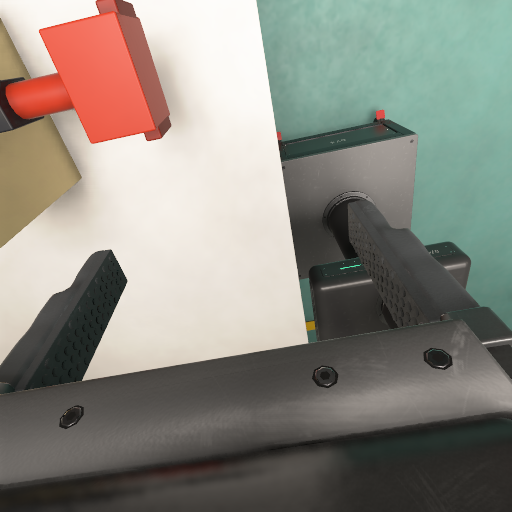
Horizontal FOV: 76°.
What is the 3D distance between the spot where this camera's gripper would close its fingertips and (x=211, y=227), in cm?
42.1

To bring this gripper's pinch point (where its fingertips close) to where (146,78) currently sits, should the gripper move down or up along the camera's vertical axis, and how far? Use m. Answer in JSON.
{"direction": "up", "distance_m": 0.157}

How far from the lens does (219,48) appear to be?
1.389 ft

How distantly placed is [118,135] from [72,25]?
84mm

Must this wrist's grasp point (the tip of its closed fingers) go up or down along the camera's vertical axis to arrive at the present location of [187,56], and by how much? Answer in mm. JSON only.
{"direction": "up", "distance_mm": 257}

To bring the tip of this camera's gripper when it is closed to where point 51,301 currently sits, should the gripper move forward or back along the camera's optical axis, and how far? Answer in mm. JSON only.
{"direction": "back", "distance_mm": 31}

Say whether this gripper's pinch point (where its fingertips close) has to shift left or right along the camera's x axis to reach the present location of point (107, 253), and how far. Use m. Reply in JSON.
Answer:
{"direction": "left", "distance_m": 0.056}

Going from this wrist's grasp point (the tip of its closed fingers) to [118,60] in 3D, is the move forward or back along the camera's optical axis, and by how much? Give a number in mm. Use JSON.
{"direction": "forward", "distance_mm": 113}

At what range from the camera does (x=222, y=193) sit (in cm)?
53.4

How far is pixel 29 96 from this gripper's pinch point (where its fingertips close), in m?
0.282

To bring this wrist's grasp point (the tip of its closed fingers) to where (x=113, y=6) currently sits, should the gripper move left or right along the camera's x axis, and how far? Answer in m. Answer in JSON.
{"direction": "left", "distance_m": 0.101}

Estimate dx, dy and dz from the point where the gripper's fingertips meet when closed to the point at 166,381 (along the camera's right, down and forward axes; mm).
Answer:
(-7, 32, -87)

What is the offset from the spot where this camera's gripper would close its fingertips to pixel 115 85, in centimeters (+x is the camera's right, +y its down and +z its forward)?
(-10.8, -14.0, 12.3)

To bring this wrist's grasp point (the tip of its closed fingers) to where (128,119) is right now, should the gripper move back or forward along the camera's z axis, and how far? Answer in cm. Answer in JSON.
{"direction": "forward", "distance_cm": 13.8}

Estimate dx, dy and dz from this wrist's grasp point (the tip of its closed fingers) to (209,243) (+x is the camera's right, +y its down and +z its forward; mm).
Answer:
(-72, -17, 431)

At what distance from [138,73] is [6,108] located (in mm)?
130

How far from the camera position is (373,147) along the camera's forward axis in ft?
3.453

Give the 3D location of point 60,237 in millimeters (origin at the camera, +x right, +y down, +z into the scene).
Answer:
(-341, -32, 565)

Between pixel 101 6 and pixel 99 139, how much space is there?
0.102 meters

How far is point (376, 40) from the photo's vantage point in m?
1.145
